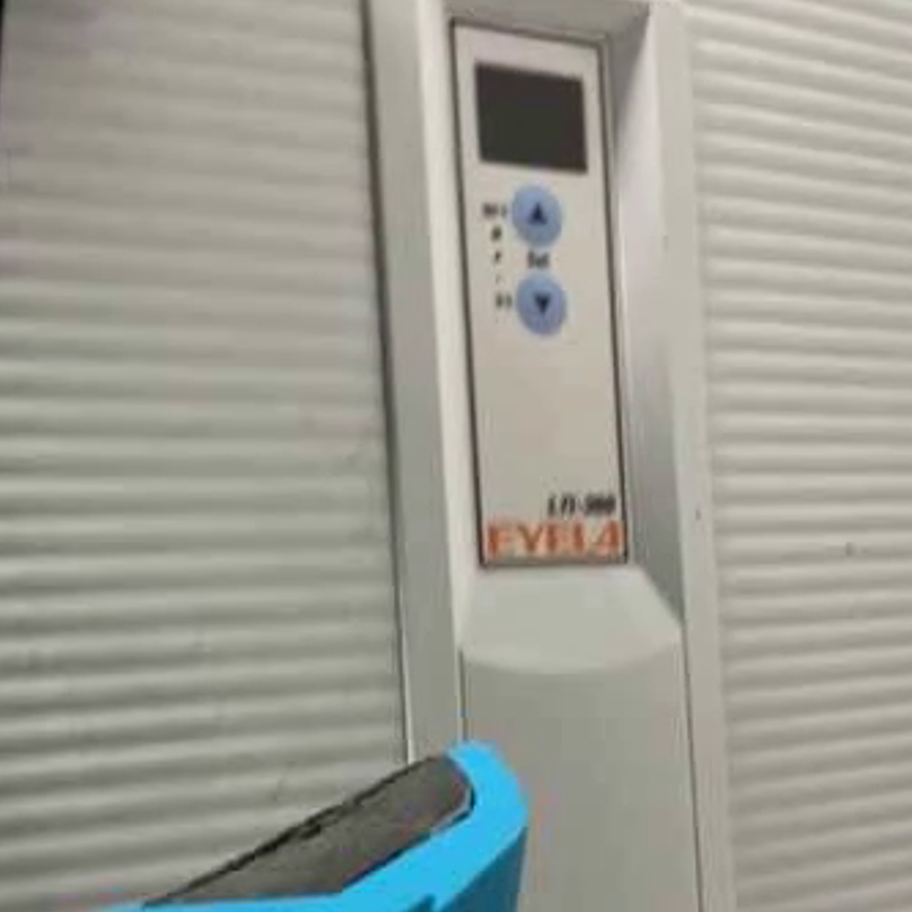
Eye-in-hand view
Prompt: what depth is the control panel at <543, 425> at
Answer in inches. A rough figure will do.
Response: around 8 inches

